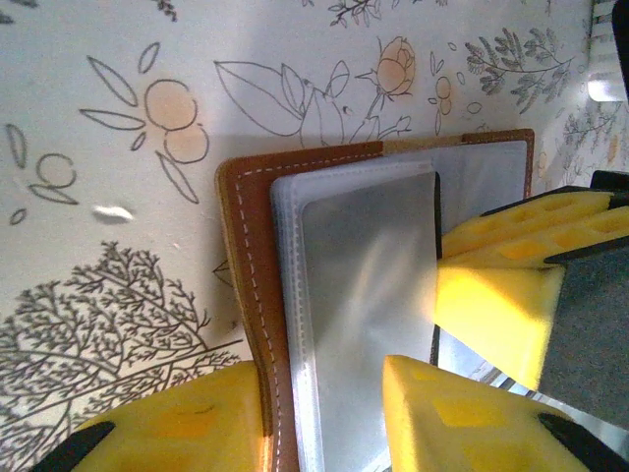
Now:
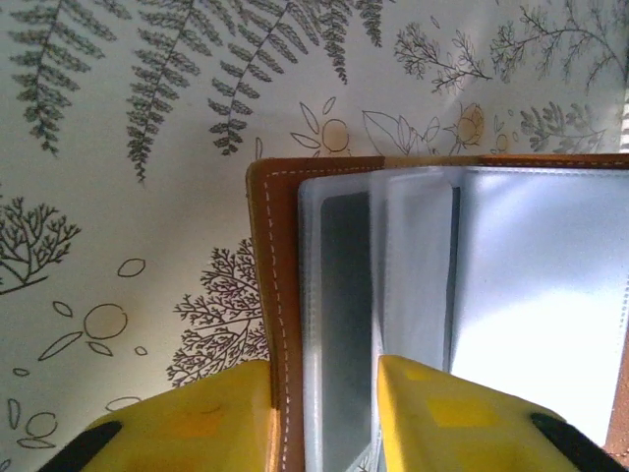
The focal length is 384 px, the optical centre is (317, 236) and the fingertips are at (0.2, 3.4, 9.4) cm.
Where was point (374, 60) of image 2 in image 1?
out of view
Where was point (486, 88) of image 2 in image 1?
[414, 14]
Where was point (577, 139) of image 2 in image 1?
[539, 73]
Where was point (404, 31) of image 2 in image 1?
out of view
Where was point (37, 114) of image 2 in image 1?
out of view
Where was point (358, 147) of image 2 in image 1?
[216, 120]
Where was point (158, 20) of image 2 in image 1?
out of view
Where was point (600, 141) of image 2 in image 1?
[567, 73]
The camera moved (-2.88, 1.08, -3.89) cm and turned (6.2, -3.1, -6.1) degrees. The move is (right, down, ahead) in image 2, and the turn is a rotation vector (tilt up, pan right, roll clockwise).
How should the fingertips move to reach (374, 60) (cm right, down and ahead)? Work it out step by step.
In image 1: out of view, so can't triangulate
Depth by eye ≈ 12.5 cm
Right of the camera = (x - centre x) × depth / focal length = (374 - 317) × 12.5 / 384 = 1.9 cm
Down from the camera = (y - centre y) × depth / focal length = (60 - 236) × 12.5 / 384 = -5.7 cm
From the fingertips = (right, down, depth) - fingertips = (1.9, -5.7, 12.5) - (0.2, 3.4, 9.4) = (1.7, -9.1, 3.1) cm
Between the fingers? no
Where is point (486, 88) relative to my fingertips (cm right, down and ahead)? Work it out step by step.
In image 1: (414, 14)
Lens distortion: small
Without the rotation = (414, 14) rotated by (-6.2, 3.1, 6.1) degrees = (451, 75)
Parallax in x = 451 - 486 = -35 px
Pixels from centre = 451 - 317 = 134 px
Depth = (focal length × move right - pixels from centre × move ahead) / parallax = (384 × (-2.88) - 134 × (-3.89)) / (-35) = (-1105.92 - (-521.26)) / (-35) = -584.66 / (-35) = 16.7 cm
Right of the camera = (x - centre x) × depth / focal length = (486 - 317) × 16.7 / 384 = 7.3 cm
Down from the camera = (y - centre y) × depth / focal length = (88 - 236) × 16.7 / 384 = -6.4 cm
From the fingertips = (right, down, depth) - fingertips = (7.3, -6.4, 16.7) - (0.2, 3.4, 9.4) = (7.1, -9.8, 7.3) cm
Between the fingers? no
